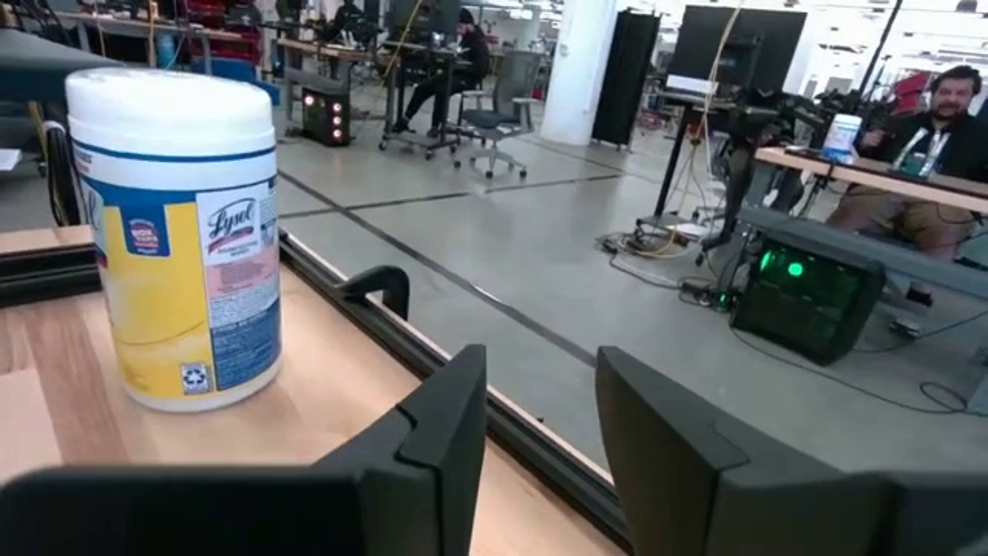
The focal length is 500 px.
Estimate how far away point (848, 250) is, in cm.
218.2
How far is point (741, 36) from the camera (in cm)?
285.5
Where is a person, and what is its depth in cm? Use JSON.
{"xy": [922, 145], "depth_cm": 229.8}
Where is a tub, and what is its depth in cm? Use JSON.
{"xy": [176, 240], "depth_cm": 28.9}
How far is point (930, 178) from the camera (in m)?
2.22
